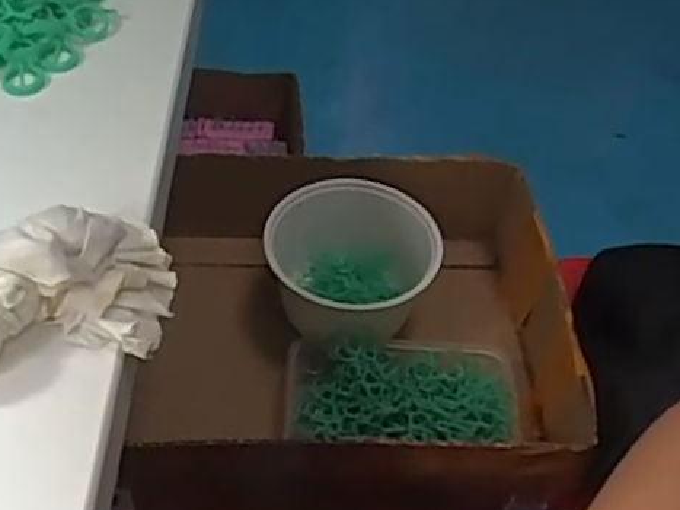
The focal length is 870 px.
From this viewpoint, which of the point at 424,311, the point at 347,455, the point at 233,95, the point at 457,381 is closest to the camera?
the point at 347,455

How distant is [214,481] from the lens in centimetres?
57.0

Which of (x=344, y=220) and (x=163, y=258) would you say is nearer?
(x=163, y=258)

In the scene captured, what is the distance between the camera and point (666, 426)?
0.341 m

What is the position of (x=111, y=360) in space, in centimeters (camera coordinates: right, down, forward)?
(-9.9, 4.6, 37.0)

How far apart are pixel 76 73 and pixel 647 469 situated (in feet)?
1.215

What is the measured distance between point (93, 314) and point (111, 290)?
12mm

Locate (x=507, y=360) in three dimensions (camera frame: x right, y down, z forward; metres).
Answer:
(0.132, 0.084, 0.698)

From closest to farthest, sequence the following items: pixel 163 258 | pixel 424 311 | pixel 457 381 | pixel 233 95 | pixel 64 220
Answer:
1. pixel 64 220
2. pixel 163 258
3. pixel 457 381
4. pixel 424 311
5. pixel 233 95

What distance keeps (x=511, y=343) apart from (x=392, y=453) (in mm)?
203

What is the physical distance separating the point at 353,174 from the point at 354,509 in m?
0.267

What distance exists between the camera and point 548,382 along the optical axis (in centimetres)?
68.4

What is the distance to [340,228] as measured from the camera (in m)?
0.730

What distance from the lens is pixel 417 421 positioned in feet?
2.022

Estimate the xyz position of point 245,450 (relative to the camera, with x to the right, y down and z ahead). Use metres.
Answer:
(-0.060, 0.123, 0.543)

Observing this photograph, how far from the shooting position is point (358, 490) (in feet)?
1.923

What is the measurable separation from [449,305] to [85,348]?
428 millimetres

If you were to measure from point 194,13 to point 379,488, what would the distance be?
33.9 cm

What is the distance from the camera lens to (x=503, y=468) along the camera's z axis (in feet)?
1.848

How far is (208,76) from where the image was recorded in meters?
1.476

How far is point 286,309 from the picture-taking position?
71.5cm

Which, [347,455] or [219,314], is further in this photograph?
[219,314]

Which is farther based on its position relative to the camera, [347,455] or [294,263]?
[294,263]
